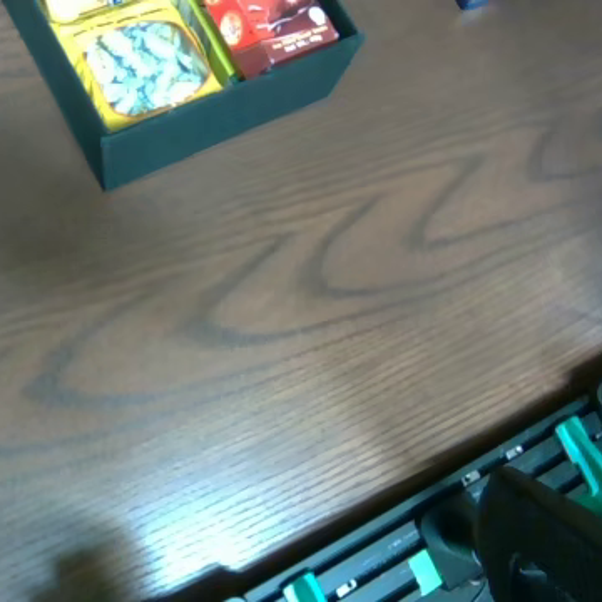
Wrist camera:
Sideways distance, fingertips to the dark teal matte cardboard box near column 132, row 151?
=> 0.06 meters left, more or less.
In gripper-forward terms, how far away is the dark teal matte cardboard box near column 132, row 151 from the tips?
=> Estimated 0.30 meters.
